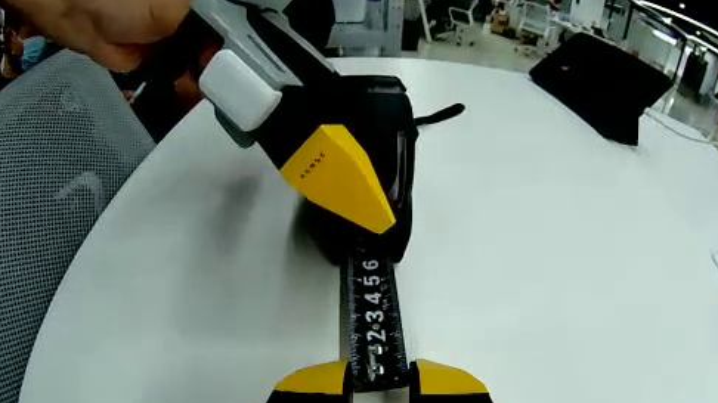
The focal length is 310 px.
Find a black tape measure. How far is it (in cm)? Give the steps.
Location: (370, 293)
Opposite edges: (348, 322), (400, 315)
Apparent span = √((400 - 348)² + (322 - 315)²) = 52 px
Physical span ≈ 2.2 cm
Depth = focal length × physical span / apparent span = 310 × 2.2 / 52 = 13.1 cm
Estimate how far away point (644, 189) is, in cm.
25.6
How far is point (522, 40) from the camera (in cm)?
402.0
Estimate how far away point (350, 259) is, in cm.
15.3
